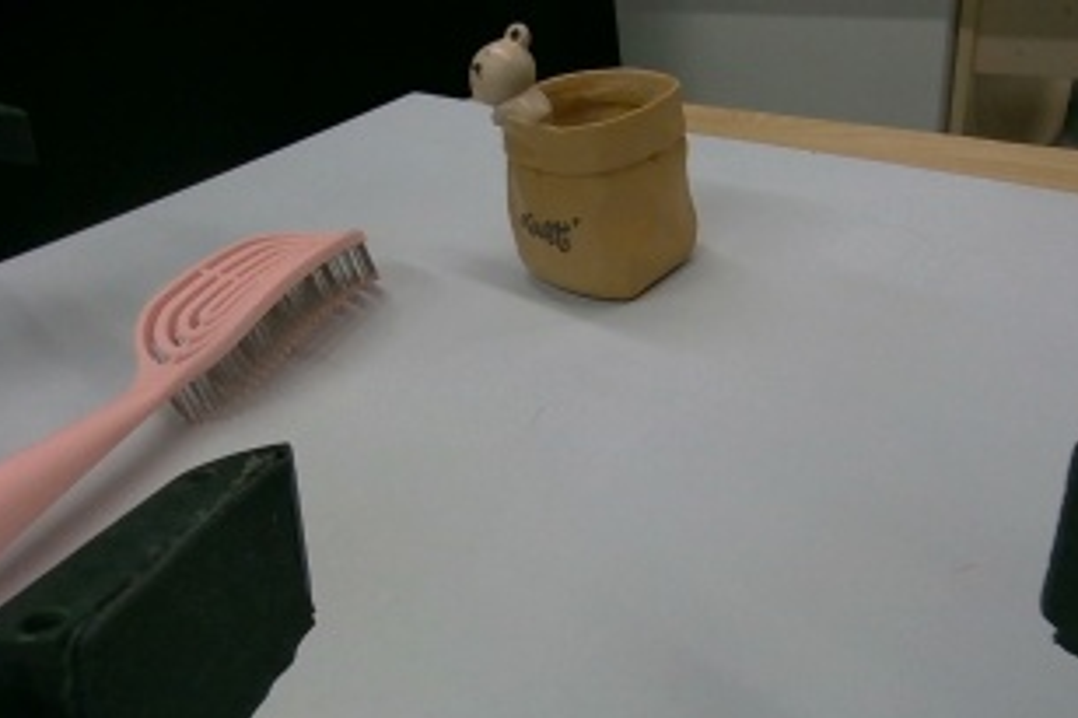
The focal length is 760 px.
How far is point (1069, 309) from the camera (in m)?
0.273
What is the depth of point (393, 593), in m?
0.223
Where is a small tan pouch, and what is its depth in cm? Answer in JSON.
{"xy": [600, 176], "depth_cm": 29.3}
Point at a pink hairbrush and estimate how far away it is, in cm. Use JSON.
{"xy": [145, 394], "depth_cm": 29.3}
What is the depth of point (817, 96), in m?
1.492
